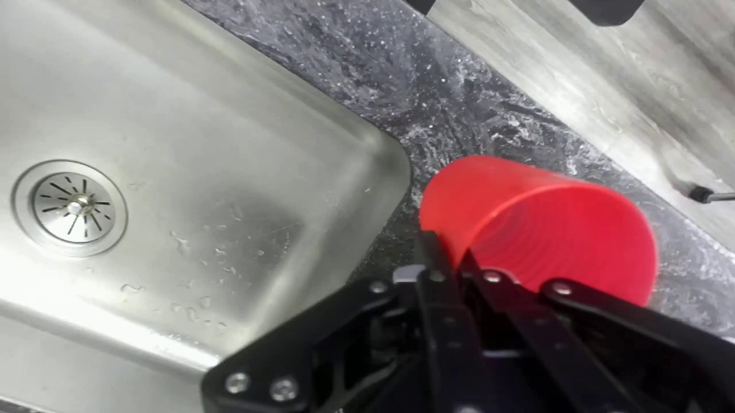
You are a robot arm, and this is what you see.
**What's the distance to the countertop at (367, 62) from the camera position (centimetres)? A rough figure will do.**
32 cm

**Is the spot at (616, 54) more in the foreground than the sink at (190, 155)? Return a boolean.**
False

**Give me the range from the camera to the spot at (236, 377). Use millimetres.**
85 mm

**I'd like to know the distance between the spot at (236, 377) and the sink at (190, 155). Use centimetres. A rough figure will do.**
44 cm

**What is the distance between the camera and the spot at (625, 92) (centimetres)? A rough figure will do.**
125 cm

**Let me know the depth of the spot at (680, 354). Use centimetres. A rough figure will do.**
10 cm

